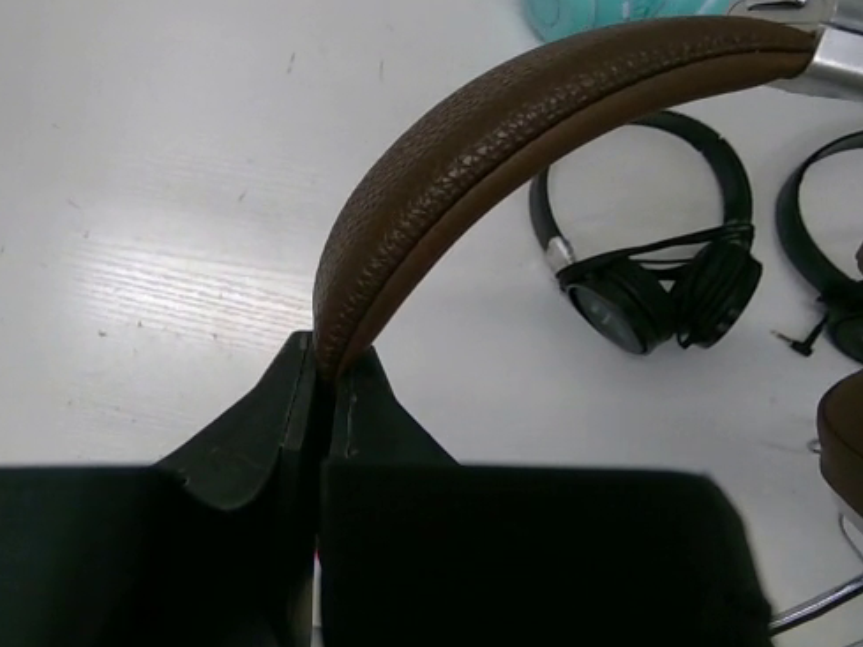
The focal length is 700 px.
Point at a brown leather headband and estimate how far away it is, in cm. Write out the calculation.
Pixel: (503, 136)
Edges: (314, 288), (730, 16)
Size in the image = √((730 − 314)² + (288 − 16)²) = 497 px
Actual size ≈ 8.2 cm
Depth = focal length × actual size / size in the image = 700 × 8.2 / 497 = 11.5 cm
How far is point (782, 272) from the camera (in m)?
0.484
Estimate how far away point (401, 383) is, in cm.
46.6
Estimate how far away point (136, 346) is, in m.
0.463
